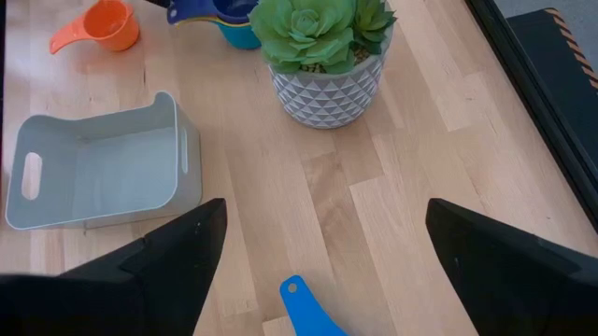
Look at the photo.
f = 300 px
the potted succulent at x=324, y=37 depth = 10.3 inches
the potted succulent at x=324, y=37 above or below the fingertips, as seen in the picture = above
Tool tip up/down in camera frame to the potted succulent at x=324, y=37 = up
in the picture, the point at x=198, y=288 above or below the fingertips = below
